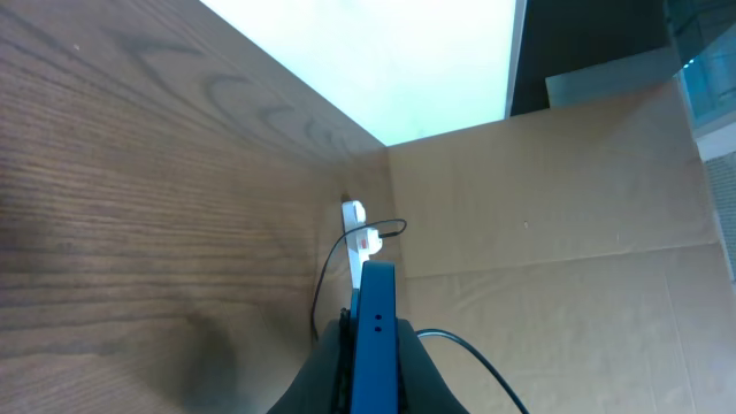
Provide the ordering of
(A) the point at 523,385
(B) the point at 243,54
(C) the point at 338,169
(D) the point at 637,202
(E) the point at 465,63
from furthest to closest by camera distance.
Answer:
(A) the point at 523,385
(D) the point at 637,202
(C) the point at 338,169
(E) the point at 465,63
(B) the point at 243,54

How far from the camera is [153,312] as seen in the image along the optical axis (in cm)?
30.3

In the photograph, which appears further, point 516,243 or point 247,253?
point 516,243

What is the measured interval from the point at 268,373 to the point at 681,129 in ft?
3.474

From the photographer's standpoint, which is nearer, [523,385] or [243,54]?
[243,54]

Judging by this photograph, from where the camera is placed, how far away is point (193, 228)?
359mm

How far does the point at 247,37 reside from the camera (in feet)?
1.660

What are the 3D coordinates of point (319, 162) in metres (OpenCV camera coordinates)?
(-0.093, -0.080, 0.671)

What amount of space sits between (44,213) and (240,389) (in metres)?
0.247

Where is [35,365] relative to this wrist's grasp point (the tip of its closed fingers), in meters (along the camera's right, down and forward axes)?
(-0.200, 0.061, 0.126)

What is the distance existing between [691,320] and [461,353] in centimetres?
54.7

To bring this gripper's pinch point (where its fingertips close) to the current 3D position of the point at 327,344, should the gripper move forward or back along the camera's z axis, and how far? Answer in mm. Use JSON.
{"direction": "back", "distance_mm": 18}

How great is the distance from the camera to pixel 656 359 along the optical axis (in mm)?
888

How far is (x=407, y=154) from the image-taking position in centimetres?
114.9

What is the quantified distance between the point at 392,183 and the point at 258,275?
0.758 meters

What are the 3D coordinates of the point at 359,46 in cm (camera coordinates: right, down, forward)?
(-1.8, -24.6, 57.0)

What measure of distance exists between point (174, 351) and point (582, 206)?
3.203 feet

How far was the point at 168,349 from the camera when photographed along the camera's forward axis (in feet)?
1.018

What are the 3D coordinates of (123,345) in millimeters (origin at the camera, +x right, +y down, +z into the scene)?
(-184, 102, 274)

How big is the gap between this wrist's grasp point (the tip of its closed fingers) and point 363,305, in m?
0.015

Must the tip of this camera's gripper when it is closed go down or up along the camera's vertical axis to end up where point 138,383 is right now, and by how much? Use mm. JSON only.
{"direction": "down", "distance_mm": 100}

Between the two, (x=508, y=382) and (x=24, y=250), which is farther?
(x=508, y=382)

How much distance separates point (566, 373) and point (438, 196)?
571 millimetres

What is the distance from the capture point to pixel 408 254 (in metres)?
1.125

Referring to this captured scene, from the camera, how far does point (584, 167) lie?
3.179 ft

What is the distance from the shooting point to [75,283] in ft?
0.819

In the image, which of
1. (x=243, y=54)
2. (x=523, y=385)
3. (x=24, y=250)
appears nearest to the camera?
(x=24, y=250)
